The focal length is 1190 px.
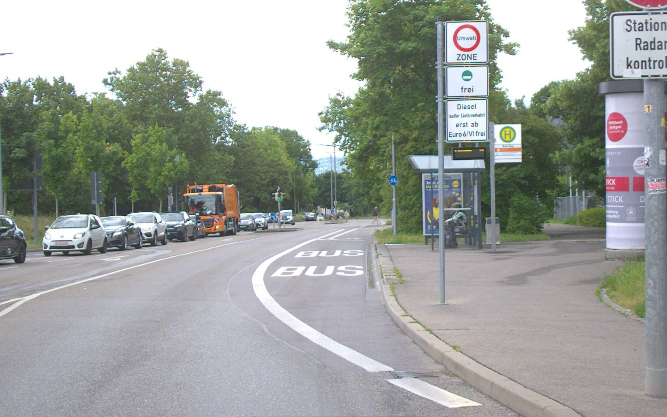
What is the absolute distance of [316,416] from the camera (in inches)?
341

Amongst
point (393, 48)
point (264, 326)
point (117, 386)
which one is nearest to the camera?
point (117, 386)

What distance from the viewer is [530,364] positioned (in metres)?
10.3

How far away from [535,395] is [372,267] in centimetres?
1945

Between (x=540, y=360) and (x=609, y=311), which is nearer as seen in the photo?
(x=540, y=360)

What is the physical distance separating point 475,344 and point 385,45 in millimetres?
29326

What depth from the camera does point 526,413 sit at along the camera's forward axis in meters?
8.09

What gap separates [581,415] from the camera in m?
7.80

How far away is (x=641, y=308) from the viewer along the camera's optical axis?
52.3 feet

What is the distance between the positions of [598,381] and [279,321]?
6.78 meters

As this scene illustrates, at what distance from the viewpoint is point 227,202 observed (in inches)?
2921

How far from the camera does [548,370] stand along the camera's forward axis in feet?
32.7

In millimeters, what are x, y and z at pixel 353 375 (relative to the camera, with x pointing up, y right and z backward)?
(-1512, 193, -10575)

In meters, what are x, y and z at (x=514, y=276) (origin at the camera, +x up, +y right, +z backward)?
(-1.34, 3.46, -22.44)

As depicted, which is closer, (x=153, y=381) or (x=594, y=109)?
(x=153, y=381)

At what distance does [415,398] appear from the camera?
9.35 meters

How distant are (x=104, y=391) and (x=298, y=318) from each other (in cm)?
639

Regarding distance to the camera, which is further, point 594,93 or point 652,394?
point 594,93

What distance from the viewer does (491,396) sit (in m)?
9.07

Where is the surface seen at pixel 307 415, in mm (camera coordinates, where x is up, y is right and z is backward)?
(-1527, -175, -8677)

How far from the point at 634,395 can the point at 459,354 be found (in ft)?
8.47

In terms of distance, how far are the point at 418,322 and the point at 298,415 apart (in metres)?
5.67

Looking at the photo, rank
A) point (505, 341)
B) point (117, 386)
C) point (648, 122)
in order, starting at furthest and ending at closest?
1. point (648, 122)
2. point (505, 341)
3. point (117, 386)
